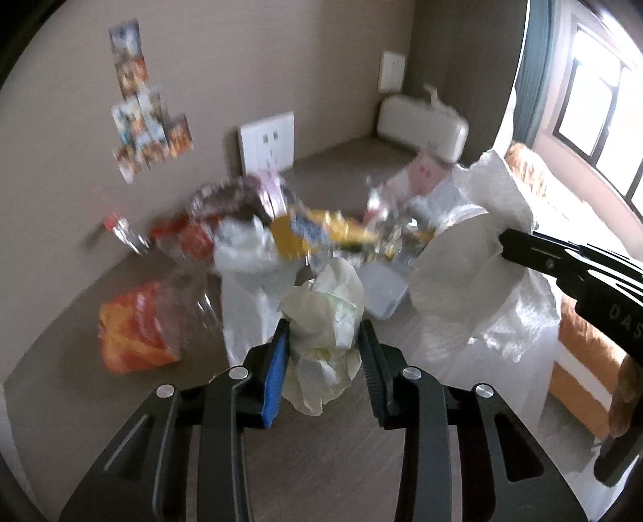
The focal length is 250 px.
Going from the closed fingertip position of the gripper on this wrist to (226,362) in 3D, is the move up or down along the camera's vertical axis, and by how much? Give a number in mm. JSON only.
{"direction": "down", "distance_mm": 36}

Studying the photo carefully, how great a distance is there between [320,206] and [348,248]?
135 millimetres

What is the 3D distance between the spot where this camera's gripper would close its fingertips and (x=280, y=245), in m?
0.068

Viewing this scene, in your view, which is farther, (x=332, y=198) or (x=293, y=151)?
(x=293, y=151)

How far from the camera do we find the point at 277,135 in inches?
11.28

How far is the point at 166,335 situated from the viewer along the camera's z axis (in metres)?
0.141

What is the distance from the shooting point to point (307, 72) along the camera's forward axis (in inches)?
9.94

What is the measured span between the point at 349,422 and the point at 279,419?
0.158ft

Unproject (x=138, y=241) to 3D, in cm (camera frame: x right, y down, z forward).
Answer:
(-20.9, -3.2, 22.6)

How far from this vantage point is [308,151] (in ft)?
1.176

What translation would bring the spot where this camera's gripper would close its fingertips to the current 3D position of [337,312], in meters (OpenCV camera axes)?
(0.007, -0.016, -0.024)

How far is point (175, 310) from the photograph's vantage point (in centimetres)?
14.7

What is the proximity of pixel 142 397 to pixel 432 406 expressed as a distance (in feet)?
0.663

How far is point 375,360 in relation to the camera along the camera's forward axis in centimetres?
8.8

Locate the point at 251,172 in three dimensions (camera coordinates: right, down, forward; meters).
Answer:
(-0.089, -0.125, 0.292)

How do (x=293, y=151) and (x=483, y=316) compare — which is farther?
(x=293, y=151)

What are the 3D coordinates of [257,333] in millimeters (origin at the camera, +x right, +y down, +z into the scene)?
(-43, 43, 159)

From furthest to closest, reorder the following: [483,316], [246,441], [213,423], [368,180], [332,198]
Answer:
[368,180]
[332,198]
[246,441]
[483,316]
[213,423]

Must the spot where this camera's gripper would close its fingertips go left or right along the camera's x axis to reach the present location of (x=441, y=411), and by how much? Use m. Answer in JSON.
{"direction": "right", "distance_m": 0.035}

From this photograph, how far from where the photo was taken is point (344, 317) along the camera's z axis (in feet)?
0.353

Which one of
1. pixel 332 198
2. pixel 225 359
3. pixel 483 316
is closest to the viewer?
pixel 483 316

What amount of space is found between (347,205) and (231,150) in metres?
0.158

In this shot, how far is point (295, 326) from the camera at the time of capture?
11.1 centimetres

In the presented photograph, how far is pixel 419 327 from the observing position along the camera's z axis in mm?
196

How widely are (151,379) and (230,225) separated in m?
0.143

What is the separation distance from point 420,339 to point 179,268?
0.773 ft

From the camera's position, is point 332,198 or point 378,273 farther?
point 332,198
